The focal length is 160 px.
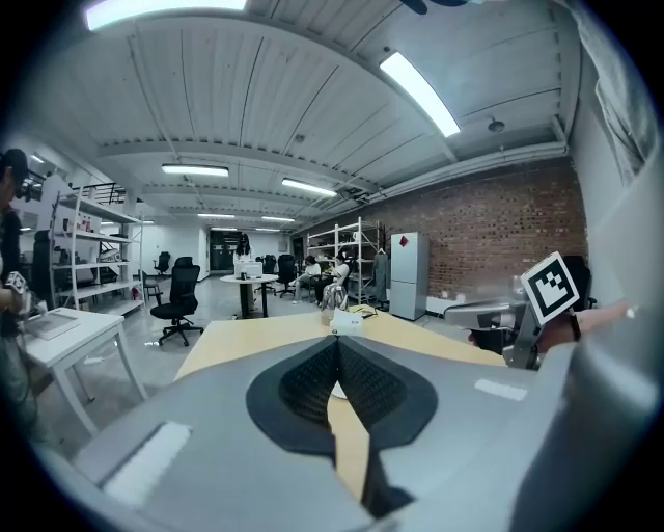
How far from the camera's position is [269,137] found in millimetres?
1820

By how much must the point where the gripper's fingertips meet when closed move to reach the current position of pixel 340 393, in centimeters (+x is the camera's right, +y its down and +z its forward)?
(0.8, 27.1, 21.4)

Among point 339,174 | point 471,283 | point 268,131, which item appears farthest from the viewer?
point 339,174

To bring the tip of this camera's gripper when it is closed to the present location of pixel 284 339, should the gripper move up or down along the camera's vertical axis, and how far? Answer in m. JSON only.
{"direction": "down", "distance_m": 0.271}

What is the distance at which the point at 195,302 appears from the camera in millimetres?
1650

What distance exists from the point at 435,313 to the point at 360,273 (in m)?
1.68

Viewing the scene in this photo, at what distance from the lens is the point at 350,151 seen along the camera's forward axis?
2.23m

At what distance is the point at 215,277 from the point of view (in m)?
5.24

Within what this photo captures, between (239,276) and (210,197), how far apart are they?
10.337 feet

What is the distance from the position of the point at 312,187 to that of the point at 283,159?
30.39 inches

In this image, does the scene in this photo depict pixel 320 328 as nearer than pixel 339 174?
Yes

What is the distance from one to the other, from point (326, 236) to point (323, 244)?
295mm

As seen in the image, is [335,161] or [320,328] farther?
[335,161]

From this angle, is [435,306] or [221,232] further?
[221,232]

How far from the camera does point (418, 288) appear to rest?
240.3 centimetres

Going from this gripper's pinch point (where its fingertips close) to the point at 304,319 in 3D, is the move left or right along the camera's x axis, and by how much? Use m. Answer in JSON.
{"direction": "left", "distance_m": 0.174}

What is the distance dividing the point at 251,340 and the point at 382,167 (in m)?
3.27

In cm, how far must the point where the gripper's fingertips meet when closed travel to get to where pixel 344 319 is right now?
57.5

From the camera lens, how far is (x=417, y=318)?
2469 millimetres

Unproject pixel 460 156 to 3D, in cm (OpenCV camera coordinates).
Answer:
(210.9, -179.0, 189.5)

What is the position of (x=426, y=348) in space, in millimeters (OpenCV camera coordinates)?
(360, 333, 513)

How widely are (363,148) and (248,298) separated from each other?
330.1 centimetres

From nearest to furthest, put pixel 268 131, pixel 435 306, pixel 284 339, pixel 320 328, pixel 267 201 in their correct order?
pixel 284 339 < pixel 320 328 < pixel 268 131 < pixel 435 306 < pixel 267 201

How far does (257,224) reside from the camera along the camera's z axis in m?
5.02

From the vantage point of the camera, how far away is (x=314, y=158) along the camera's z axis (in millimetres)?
2437

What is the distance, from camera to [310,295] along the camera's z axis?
3900mm

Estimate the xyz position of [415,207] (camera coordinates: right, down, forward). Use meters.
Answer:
(1.633, -1.123, 2.852)
